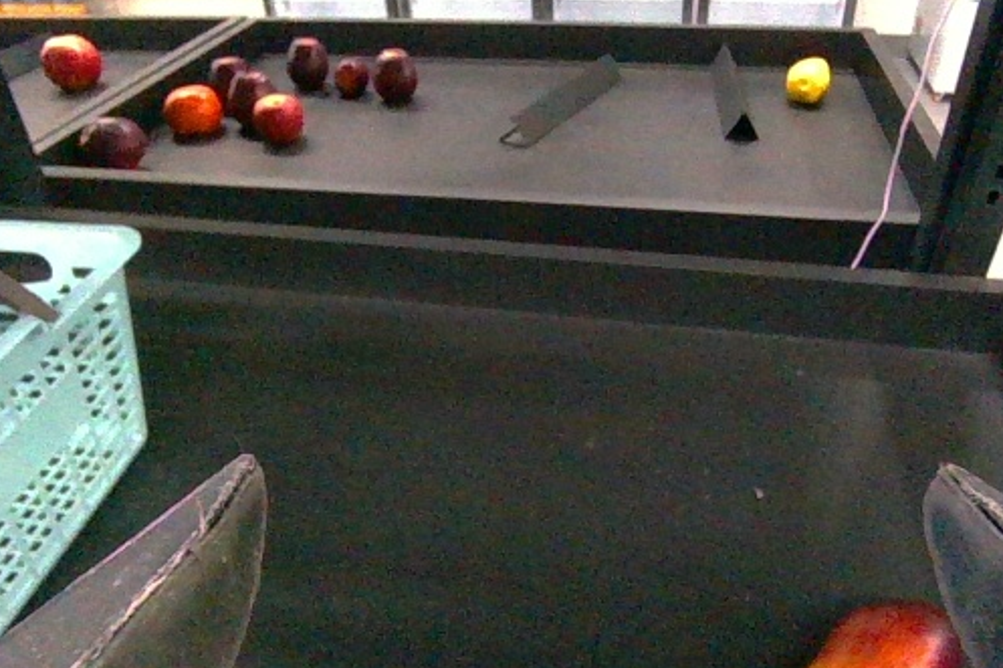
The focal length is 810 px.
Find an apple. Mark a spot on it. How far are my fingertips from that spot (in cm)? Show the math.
Where the fingertips would meet: at (592, 491), depth ≈ 10.0 cm
Apple: at (69, 57), depth ≈ 143.9 cm
Forward = object depth - fingertip depth = 143.9 - 10.0 = 133.9 cm
Right of the fingertips ≈ -83.8 cm
Down from the fingertips ≈ -48.0 cm
Distance = √(forward² + right² + down²) = √(133.9² + (-83.8)² + (-48.0)²) = 165.1 cm
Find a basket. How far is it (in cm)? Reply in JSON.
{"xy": [19, 422], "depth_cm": 48.5}
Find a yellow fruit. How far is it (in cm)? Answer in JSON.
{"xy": [808, 77], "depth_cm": 128.3}
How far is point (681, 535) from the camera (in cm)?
58.8
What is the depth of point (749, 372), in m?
0.745
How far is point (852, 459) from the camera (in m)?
0.651
